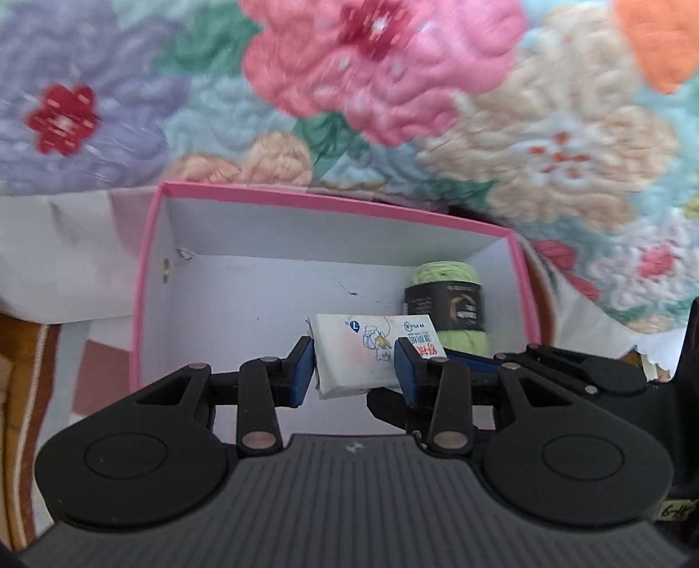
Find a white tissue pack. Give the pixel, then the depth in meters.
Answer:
[363,353], 0.152 meters

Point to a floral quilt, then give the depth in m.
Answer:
(384, 70), 0.153 m

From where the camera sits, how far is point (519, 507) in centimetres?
4.1

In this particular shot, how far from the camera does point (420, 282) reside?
27.1 centimetres

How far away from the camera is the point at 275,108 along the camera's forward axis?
17.8 cm

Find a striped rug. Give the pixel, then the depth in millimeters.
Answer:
[104, 361], 204 millimeters

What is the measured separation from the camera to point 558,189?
177mm

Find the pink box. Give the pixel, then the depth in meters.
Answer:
[332, 203], 0.199 meters

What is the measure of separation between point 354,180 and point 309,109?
2.47 inches

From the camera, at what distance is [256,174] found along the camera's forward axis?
0.203 m

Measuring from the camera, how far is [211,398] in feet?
0.277

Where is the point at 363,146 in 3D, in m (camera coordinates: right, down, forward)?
(0.006, -0.081, 0.199)

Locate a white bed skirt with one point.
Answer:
(65, 262)

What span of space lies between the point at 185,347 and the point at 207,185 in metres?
0.127

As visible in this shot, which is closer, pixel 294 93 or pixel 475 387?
pixel 475 387

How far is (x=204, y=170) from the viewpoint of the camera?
0.186m

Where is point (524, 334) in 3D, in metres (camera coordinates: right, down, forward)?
(0.142, 0.051, 0.242)

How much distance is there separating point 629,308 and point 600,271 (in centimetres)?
7.7

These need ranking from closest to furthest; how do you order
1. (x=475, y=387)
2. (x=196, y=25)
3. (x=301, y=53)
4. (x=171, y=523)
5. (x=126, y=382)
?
(x=171, y=523), (x=475, y=387), (x=196, y=25), (x=301, y=53), (x=126, y=382)

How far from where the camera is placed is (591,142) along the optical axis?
13.4cm

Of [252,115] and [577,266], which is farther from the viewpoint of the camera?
[577,266]

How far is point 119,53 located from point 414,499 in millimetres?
202
